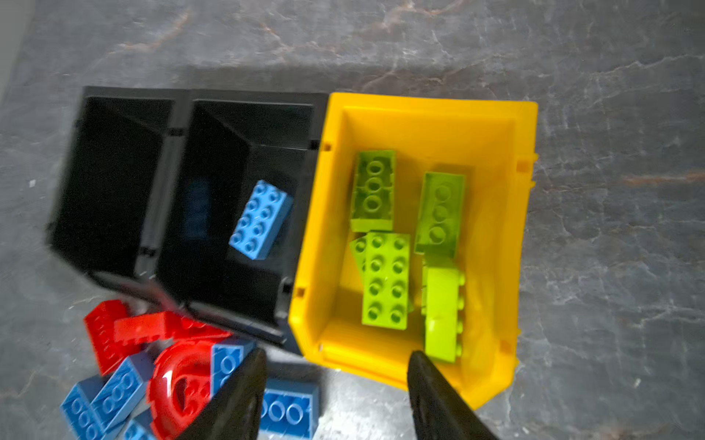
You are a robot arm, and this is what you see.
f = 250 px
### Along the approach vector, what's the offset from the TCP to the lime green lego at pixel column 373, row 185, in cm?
approximately 12.8 centimetres

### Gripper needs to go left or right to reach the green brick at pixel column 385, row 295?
right

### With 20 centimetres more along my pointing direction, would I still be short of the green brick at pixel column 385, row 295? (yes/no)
no

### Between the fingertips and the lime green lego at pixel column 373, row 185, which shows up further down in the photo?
the fingertips

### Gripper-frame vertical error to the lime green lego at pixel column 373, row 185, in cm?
2.1 centimetres up

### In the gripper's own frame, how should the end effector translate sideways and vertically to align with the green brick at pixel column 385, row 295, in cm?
3.7 centimetres right, then 4.0 centimetres down

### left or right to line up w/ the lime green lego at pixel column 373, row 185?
right

